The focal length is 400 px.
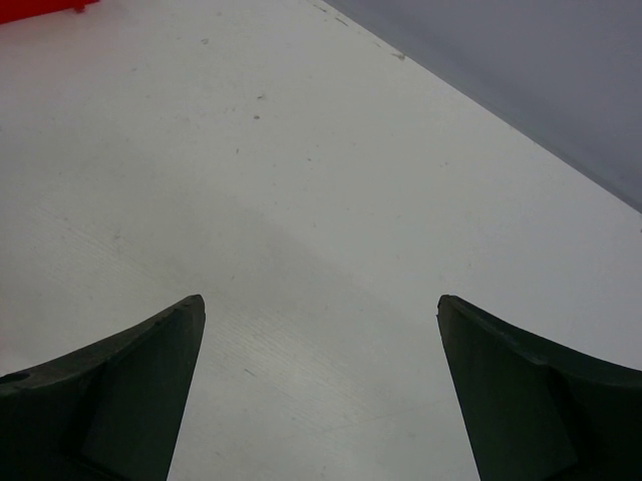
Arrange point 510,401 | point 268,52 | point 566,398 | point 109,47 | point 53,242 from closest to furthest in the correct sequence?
point 566,398, point 510,401, point 53,242, point 109,47, point 268,52

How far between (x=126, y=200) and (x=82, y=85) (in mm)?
131

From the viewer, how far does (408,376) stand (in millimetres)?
355

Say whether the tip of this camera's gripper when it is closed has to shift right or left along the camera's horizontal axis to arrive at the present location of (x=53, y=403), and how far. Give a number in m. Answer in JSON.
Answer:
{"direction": "left", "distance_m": 0.045}

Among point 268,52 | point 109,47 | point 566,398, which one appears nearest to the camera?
point 566,398

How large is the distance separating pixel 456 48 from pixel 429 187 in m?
0.202

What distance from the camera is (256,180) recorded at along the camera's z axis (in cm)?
38.5

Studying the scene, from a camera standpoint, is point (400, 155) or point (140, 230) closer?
point (140, 230)

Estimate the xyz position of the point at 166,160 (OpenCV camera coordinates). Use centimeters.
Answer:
(-15.3, -8.1, 36.8)

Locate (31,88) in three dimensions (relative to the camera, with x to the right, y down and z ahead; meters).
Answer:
(-0.274, -0.146, 0.359)

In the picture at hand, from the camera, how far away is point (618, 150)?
49.8cm

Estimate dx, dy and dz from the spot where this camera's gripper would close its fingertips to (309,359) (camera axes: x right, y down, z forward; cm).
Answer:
(-1.5, 7.9, 18.9)

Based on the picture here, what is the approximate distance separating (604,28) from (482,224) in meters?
0.239

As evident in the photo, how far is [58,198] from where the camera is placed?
1.085 feet

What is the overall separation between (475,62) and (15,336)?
0.557 meters

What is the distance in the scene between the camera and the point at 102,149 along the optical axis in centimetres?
35.6

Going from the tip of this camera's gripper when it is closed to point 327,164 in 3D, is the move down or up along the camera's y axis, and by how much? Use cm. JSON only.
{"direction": "up", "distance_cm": 10.4}

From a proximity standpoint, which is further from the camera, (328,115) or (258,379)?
(328,115)

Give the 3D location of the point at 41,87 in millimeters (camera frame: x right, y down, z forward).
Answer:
(-267, -148, 362)

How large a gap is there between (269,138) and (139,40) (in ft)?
0.563

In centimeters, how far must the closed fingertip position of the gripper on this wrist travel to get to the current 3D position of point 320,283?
21.7

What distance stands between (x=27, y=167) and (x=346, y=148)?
29.5cm

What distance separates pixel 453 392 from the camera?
1.181ft

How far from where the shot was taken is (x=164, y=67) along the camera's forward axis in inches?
15.90

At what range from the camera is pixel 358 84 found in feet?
1.524

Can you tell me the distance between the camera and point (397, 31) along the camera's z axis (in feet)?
1.664
